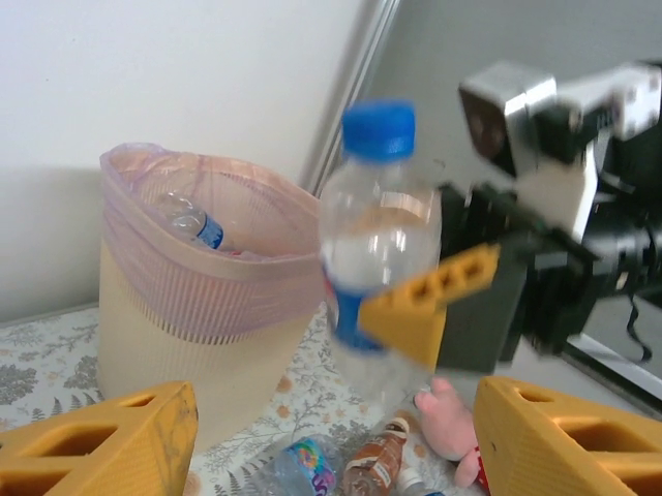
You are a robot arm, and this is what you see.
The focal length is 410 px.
Prompt: In the picture, does the path from the bottle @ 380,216 to the bin @ 212,319 go down or up?
Response: down

Prompt: To reach the bin @ 212,319, does the bottle need to go left or right, judging by the image?
Response: left

Prompt: Answer farther or closer: relative to the camera, which way must the bin @ 212,319 move to reach the bottle?
Response: closer

